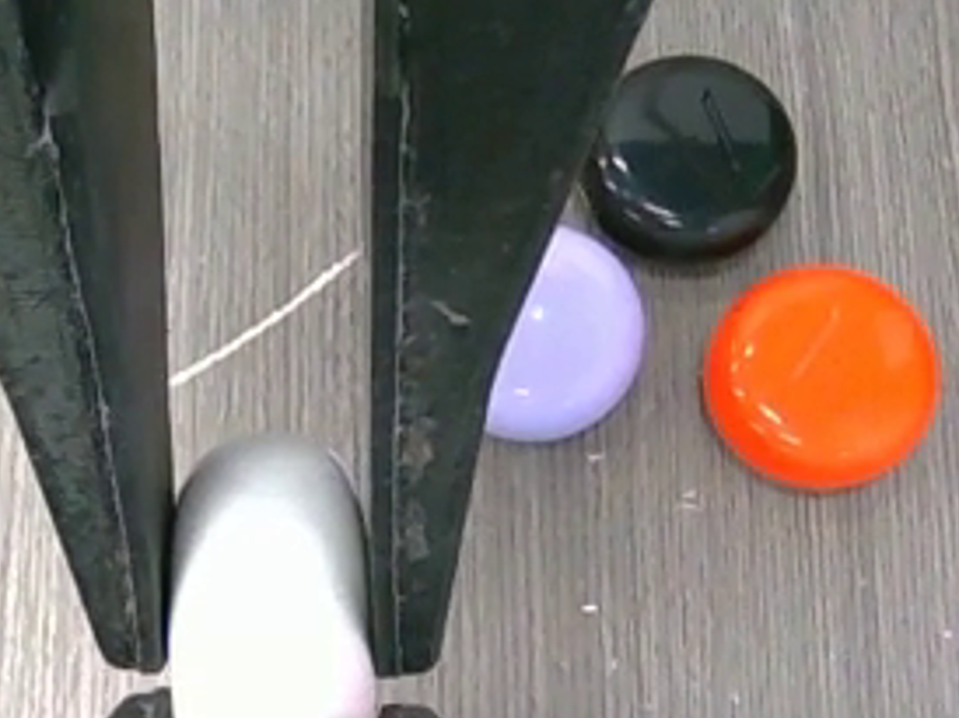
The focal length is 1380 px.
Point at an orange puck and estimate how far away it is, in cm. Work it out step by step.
Pixel: (820, 359)
Opposite edges: (742, 297), (902, 458)
Span in the image = √((902 - 742)² + (458 - 297)²) = 227 px
True span ≈ 4.8 cm
Depth = focal length · true span / span in the image = 1380 · 4.8 / 227 = 29.2 cm
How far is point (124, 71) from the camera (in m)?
0.115
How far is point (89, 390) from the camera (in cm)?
11.0
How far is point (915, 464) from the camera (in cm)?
30.7
